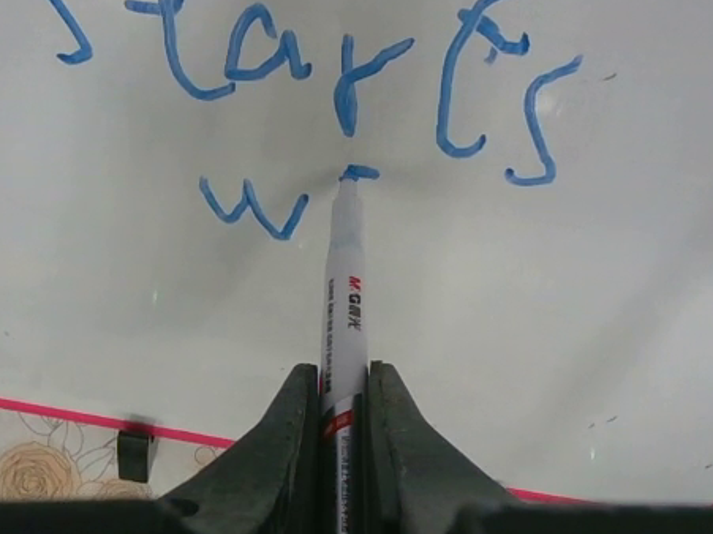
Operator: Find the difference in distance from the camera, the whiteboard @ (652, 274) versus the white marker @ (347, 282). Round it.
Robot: 6 cm
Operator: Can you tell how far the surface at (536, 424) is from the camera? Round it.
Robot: 27 cm
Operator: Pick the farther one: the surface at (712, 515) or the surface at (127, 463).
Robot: the surface at (127, 463)
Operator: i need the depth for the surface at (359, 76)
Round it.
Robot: 18 cm
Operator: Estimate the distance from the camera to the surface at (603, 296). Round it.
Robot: 22 cm
